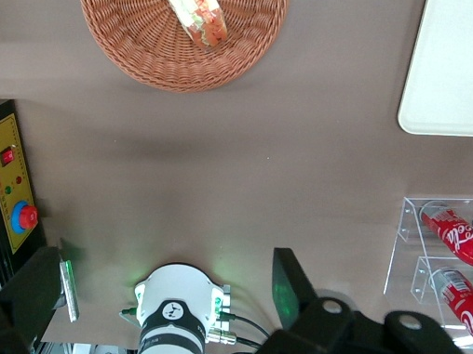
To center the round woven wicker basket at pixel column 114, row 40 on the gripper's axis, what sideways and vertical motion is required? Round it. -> It's 11 cm left and 13 cm up in the gripper's frame.
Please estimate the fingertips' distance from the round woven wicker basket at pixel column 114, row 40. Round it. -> It's 44 cm.
